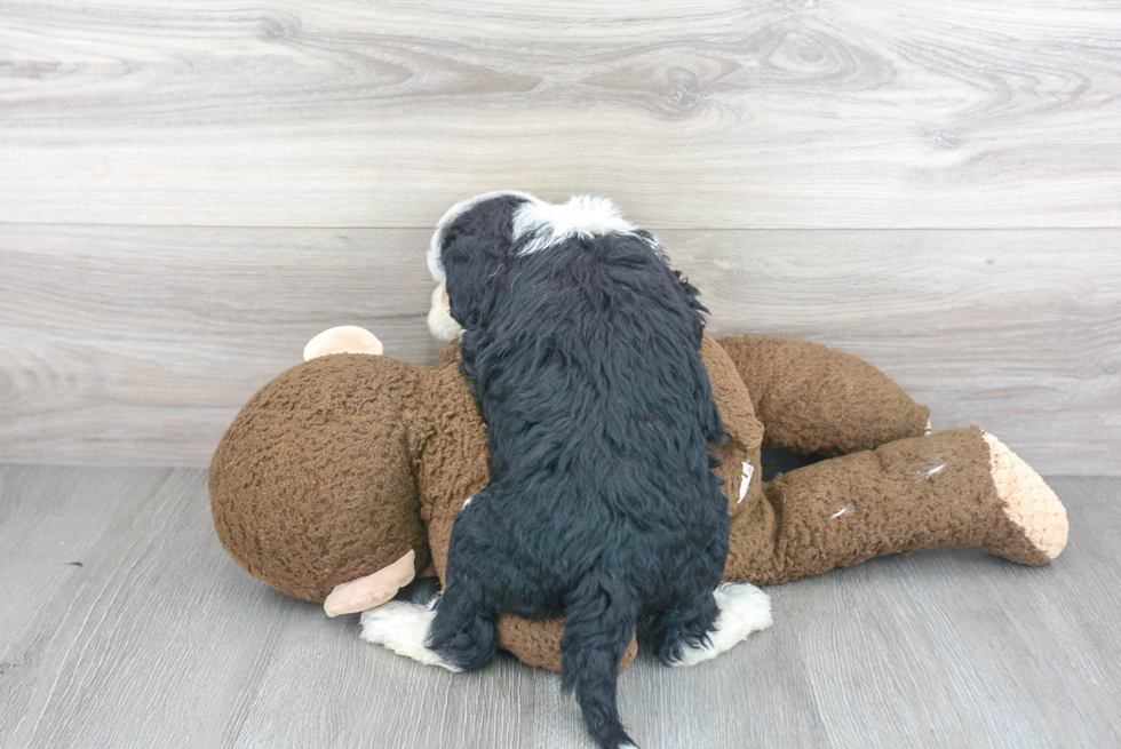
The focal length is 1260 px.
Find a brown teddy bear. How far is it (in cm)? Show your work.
Pixel: (422, 457)
Edge pixels: (209, 478), (1040, 478)
Size in pixels = 1040 − 209 = 831 px
Real size ≈ 62.0 cm
Distance from the camera = focal length × real size / size in pixels = 1260 × 62.0 / 831 = 94.0 cm
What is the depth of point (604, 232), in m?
0.89
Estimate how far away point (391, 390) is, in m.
0.92
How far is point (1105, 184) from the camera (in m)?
1.05
